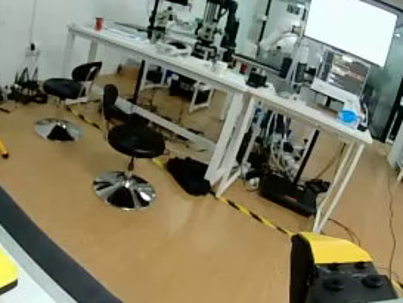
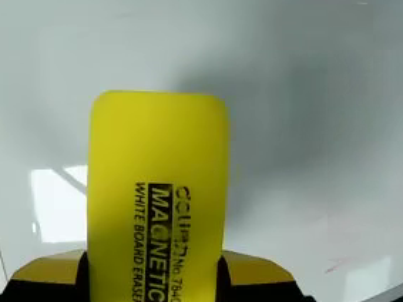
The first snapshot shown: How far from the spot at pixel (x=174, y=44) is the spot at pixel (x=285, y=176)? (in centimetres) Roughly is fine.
145 centimetres

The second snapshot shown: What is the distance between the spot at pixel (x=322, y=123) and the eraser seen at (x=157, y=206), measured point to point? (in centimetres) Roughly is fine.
16 centimetres

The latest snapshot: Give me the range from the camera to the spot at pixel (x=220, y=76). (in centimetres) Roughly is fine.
20 centimetres

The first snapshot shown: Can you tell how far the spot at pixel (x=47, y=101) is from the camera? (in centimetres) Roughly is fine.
257 centimetres

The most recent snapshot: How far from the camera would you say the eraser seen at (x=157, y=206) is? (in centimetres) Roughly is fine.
9 centimetres

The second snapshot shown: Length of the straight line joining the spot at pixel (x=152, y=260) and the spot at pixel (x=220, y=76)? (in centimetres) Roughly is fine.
14 centimetres

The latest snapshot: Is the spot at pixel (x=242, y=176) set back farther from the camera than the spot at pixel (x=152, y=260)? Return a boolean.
true

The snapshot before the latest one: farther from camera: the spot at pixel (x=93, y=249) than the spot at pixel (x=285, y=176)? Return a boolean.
false

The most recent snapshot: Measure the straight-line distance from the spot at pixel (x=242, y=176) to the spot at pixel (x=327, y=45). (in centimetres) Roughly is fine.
12 centimetres

